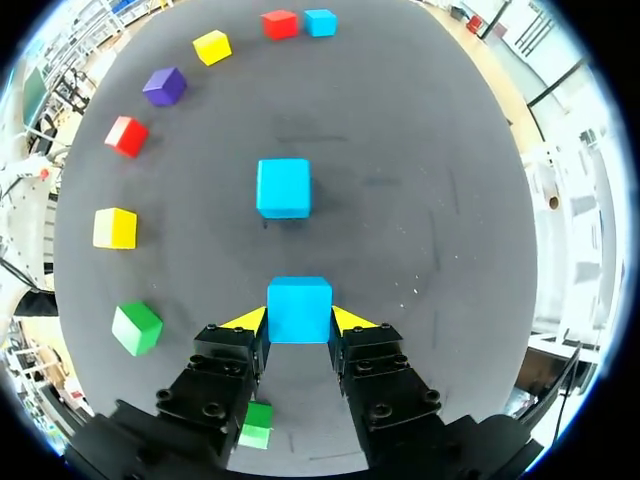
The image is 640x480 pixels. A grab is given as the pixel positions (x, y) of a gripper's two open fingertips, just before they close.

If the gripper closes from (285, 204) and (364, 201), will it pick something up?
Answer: No

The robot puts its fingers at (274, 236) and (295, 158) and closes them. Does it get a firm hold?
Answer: Yes

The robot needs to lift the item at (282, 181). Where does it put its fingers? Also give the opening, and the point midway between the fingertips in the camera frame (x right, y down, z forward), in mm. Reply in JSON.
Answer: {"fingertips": [[248, 195], [326, 195]], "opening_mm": 52, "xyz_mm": [-13, -25, 138]}

